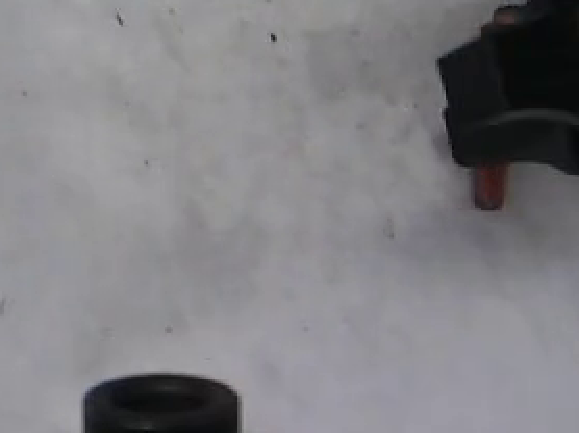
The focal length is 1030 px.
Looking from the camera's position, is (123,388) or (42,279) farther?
(42,279)

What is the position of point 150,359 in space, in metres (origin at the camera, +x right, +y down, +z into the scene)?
(-0.042, 0.044, 0.312)

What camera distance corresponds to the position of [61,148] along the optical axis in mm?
322

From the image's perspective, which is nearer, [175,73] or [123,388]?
[123,388]

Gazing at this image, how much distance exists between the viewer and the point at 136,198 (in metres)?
0.326

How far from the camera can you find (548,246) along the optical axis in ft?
1.233

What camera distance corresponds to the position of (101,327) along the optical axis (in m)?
0.309

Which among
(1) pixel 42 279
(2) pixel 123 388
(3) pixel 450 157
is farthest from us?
(3) pixel 450 157

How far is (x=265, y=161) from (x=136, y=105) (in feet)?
0.155

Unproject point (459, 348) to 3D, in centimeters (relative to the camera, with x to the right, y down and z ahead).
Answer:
(5.5, 4.4, 35.1)

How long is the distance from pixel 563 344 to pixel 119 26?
18.5 cm

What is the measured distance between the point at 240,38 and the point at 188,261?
84 mm

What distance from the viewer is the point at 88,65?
33.4 centimetres

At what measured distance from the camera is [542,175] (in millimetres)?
384

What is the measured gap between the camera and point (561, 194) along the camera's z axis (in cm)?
38.5

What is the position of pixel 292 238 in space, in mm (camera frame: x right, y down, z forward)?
(1, 7, 341)

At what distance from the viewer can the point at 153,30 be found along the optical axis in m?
0.346

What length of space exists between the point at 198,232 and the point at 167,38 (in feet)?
0.226

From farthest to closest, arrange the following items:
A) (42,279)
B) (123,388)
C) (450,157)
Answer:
(450,157) → (42,279) → (123,388)

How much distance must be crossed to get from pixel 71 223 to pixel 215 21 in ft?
0.298

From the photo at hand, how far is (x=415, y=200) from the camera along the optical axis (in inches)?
14.27

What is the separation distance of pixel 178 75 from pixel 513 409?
15.6 cm
